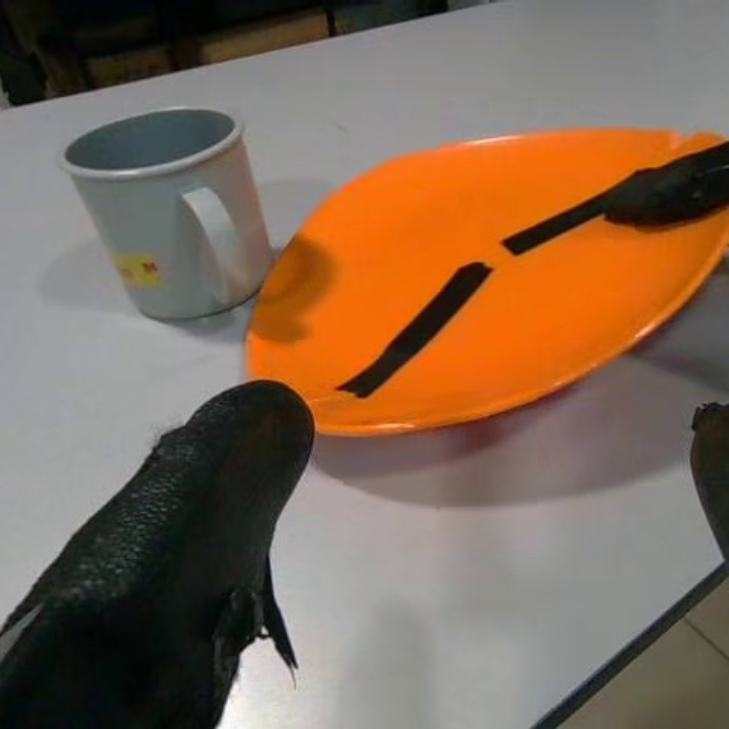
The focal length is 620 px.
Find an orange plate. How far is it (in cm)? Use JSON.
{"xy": [556, 310], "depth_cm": 26.4}
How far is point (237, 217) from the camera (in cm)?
29.1
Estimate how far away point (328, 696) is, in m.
0.173
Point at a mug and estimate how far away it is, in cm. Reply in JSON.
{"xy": [161, 178], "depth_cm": 25.8}
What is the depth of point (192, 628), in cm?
6.4
